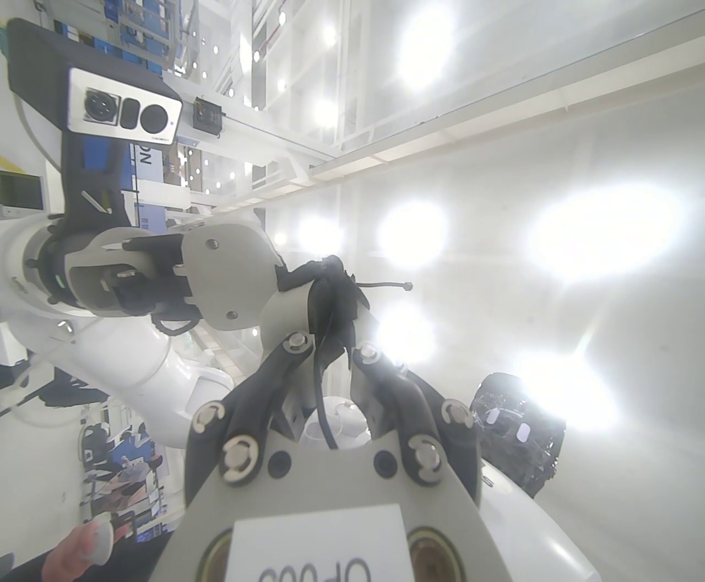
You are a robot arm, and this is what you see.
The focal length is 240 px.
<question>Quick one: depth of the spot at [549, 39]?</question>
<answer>~9.4ft</answer>
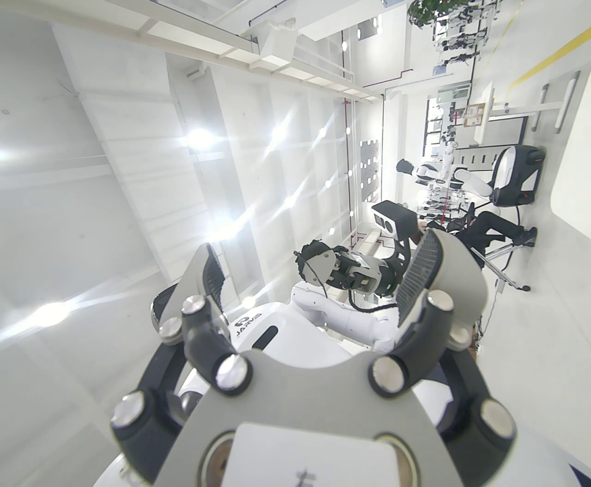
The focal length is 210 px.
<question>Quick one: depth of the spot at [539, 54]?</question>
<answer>~7.7ft</answer>
